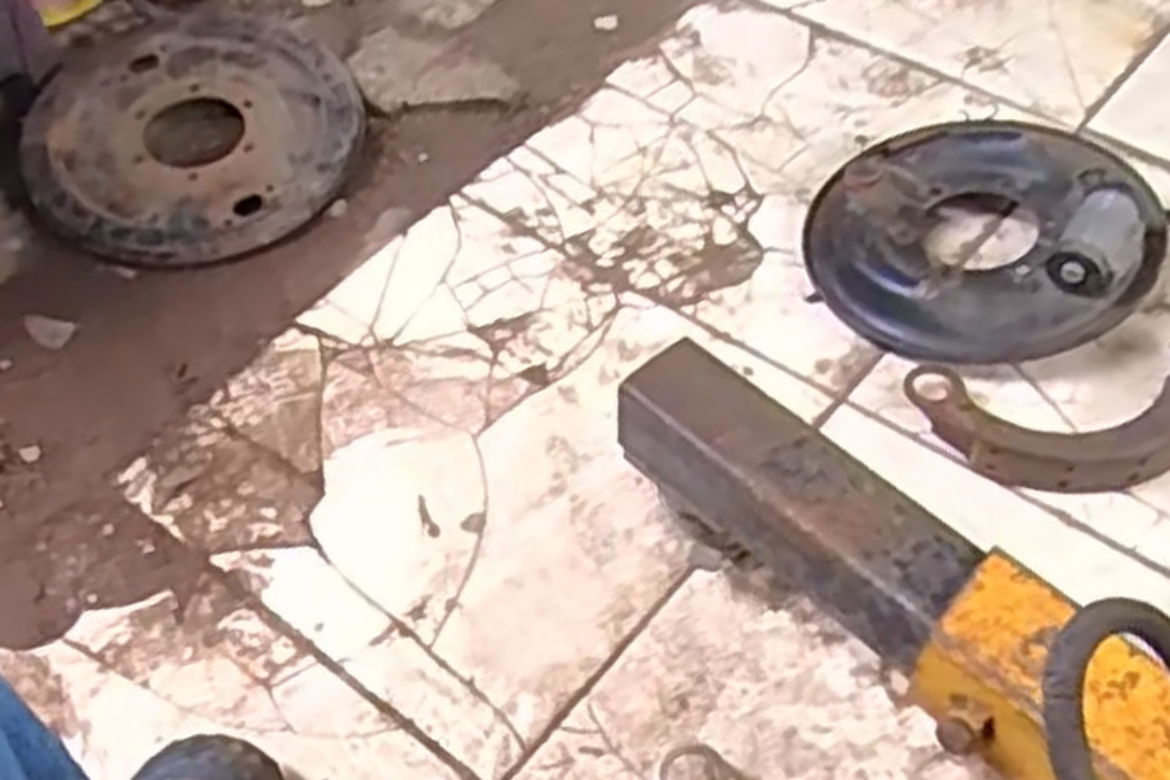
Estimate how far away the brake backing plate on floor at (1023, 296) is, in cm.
100.5
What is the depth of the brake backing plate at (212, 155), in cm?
115.3
